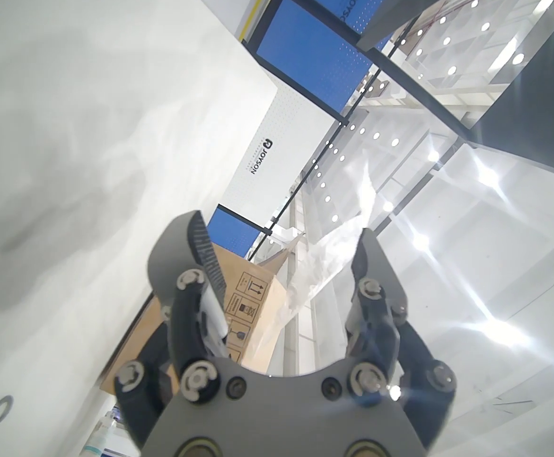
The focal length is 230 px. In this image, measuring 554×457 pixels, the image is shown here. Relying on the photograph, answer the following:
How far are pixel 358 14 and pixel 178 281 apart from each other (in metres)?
2.463

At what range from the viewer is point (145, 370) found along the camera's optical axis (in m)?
0.074

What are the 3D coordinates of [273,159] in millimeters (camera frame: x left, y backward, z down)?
(37, -2377, -725)

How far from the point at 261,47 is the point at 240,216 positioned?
1654 millimetres

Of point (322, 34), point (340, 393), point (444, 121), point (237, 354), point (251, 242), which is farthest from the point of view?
point (251, 242)

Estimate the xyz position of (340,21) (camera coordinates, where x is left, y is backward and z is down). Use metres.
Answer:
(-0.118, -0.400, -0.389)

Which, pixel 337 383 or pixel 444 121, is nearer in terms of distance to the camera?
pixel 337 383

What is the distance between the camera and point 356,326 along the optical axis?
0.079m

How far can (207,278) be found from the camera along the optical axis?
0.090 m

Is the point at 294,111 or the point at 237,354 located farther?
the point at 294,111

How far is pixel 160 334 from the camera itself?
0.081 meters

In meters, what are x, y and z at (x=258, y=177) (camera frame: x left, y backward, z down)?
(0.203, -2.484, -0.558)

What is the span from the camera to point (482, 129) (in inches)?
18.66

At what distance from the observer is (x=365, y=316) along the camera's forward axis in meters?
0.079

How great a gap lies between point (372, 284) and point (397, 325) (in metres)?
0.017

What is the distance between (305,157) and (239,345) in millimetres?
2267

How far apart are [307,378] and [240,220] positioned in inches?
106.54

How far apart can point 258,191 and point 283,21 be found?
1.516m

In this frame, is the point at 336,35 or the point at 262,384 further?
the point at 336,35

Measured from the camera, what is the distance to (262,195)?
8.463 ft

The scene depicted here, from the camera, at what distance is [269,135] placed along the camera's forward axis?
225.3 centimetres

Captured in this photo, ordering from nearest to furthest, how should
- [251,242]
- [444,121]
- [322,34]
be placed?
[444,121], [322,34], [251,242]

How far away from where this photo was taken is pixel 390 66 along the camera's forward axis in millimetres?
441
